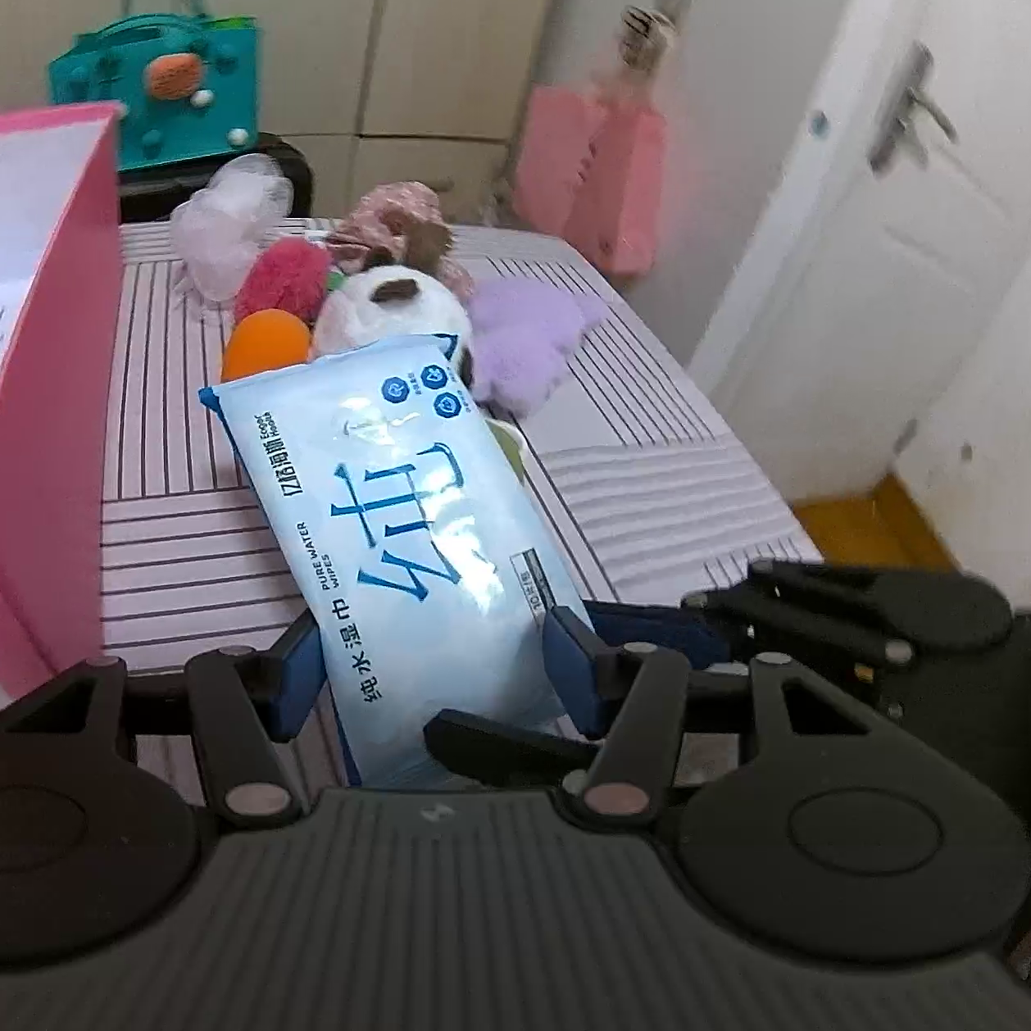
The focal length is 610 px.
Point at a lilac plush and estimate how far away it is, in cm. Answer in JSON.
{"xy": [529, 327], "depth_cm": 30.4}
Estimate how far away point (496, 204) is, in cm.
118.5
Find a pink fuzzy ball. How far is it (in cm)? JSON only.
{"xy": [287, 279], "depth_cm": 27.4}
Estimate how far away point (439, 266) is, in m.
0.31
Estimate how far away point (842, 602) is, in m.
0.14
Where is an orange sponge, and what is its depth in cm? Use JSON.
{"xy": [269, 338], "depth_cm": 25.4}
